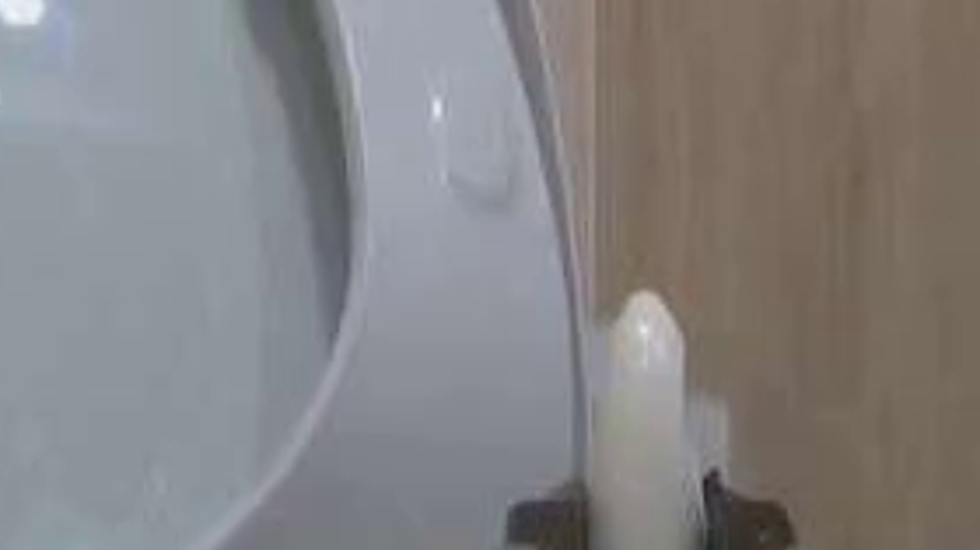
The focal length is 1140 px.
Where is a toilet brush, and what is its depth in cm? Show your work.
Position in the image: (635, 439)
Edge pixels: (586, 479), (701, 479)
Span in pixels = 701 − 586 = 115 px
True span ≈ 1.9 cm
Depth = focal length × true span / span in pixels = 1140 × 1.9 / 115 = 18.8 cm
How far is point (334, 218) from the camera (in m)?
0.435
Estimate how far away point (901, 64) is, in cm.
70.9
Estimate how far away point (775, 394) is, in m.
0.758
